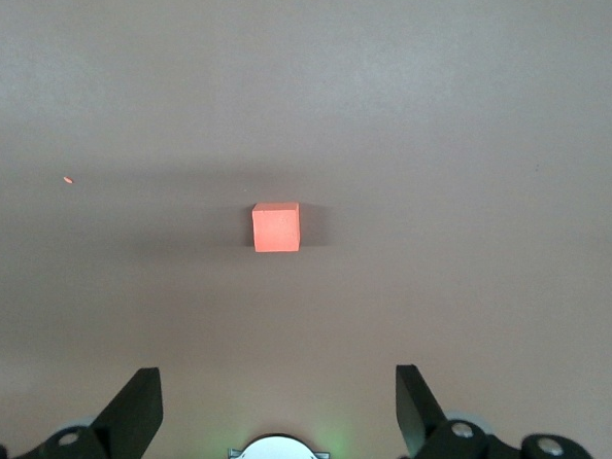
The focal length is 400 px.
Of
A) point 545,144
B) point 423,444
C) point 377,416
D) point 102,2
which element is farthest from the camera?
point 377,416

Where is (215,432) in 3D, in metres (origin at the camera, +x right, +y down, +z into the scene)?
(-0.165, 0.372, 0.726)

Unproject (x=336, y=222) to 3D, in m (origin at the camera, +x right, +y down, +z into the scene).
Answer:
(0.046, -0.010, 0.609)

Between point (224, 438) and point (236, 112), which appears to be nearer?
point (236, 112)

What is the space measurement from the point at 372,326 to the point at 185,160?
39.5 centimetres

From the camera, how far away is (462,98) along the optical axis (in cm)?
55.2

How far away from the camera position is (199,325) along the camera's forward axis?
664 millimetres

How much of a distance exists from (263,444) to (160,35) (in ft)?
2.245

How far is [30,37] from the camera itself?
0.545 meters

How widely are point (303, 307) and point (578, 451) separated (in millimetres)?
565

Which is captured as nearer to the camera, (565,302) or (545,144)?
(545,144)

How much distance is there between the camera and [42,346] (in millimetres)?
684

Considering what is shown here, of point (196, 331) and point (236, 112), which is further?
point (196, 331)

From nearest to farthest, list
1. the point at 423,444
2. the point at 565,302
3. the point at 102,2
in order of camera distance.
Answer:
the point at 423,444 < the point at 102,2 < the point at 565,302

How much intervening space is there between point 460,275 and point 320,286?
220mm

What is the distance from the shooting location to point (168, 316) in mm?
662

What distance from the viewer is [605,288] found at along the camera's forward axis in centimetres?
62.5

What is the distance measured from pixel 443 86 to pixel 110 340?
26.15 inches

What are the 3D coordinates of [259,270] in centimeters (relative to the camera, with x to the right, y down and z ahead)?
(-7.4, 6.4, 63.4)

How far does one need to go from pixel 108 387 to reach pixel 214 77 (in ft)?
1.846

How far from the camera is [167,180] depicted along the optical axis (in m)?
0.598

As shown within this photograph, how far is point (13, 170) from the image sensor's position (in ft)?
1.967

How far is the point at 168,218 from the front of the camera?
615mm
